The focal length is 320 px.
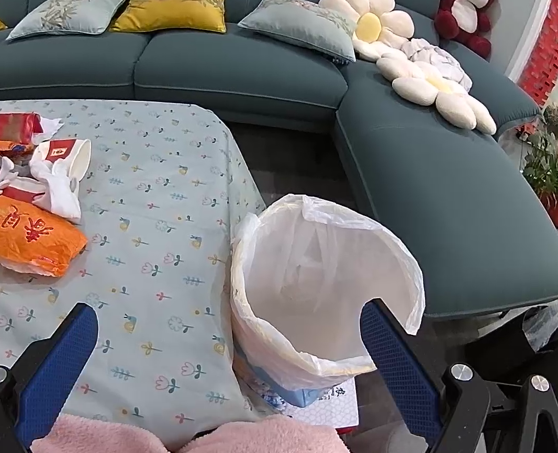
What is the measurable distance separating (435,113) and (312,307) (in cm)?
79.1

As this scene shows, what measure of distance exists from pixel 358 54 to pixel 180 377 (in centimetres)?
136.0

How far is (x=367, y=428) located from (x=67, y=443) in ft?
2.334

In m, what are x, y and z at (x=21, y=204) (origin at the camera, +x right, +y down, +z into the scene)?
(-0.306, -0.024, 0.300)

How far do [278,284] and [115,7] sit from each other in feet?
3.862

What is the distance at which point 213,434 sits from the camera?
24.7cm

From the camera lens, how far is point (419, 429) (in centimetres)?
7.2

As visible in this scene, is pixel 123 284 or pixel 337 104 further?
pixel 337 104

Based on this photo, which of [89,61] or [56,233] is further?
[89,61]

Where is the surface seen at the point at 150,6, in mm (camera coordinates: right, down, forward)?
(-439, -807, 916)

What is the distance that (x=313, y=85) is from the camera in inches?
39.19

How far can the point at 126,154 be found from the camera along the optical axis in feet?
1.532

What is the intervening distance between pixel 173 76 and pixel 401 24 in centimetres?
115.5

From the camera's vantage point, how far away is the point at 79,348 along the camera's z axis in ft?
0.283

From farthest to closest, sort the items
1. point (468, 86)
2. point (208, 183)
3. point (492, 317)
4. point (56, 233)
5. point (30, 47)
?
point (468, 86) > point (492, 317) > point (30, 47) > point (208, 183) > point (56, 233)

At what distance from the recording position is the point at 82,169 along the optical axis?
0.417 metres

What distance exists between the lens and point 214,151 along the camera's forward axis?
1.715 ft

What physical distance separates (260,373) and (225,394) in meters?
0.075

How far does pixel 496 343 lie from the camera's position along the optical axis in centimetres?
77.5

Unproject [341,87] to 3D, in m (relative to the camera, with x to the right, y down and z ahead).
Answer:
(0.225, -0.467, 1.024)

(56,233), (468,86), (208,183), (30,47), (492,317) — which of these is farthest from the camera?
(468,86)

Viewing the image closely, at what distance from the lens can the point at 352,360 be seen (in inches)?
12.72
